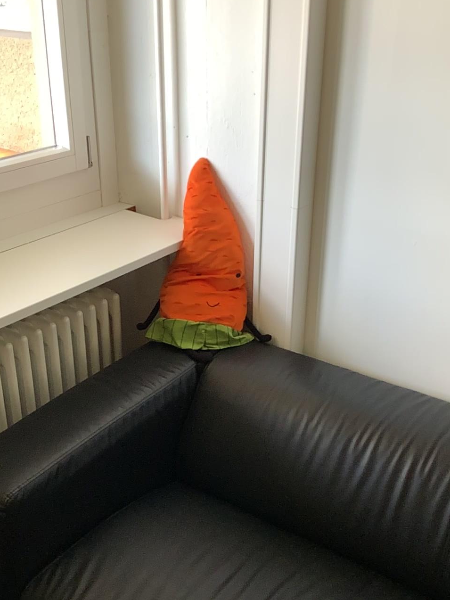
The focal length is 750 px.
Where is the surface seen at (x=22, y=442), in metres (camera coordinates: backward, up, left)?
(-1.83, -0.35, 0.50)

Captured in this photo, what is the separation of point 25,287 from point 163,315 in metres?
0.42

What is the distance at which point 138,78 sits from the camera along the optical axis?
2.04 meters

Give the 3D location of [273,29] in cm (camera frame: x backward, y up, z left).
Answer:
(-171, 61, -11)

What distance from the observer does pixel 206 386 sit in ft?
6.19

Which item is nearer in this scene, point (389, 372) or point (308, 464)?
point (308, 464)

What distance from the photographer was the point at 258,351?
203cm

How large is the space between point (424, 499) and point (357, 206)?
2.28 ft

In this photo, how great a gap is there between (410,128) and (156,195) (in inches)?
29.8

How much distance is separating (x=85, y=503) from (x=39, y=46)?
1.21 meters

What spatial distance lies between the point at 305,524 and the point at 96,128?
4.13ft

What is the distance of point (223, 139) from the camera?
6.46 ft

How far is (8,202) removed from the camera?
6.43 feet

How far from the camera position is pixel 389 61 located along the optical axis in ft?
5.41

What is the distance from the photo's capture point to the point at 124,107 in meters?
2.16

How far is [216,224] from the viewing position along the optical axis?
1.97m

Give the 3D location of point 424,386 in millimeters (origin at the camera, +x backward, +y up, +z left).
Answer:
(-1860, -214, -494)

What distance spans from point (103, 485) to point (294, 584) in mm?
495

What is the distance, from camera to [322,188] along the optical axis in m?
1.87
